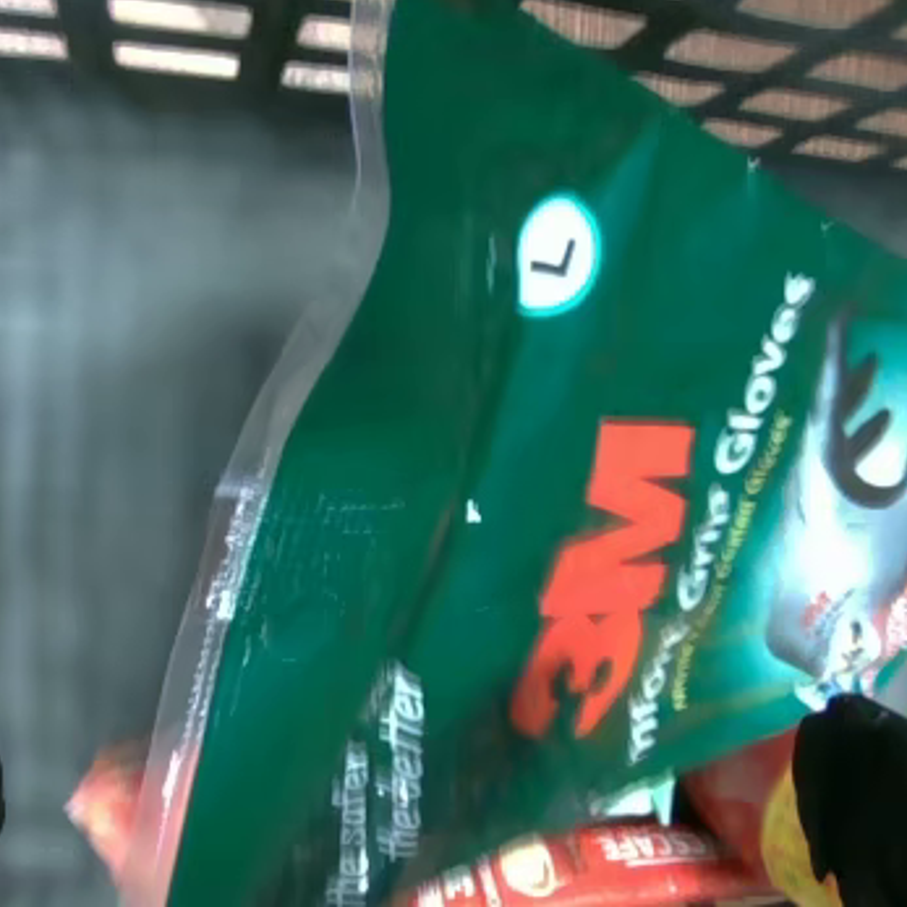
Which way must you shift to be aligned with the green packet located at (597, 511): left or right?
right

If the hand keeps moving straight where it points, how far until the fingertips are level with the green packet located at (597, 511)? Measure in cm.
4.6

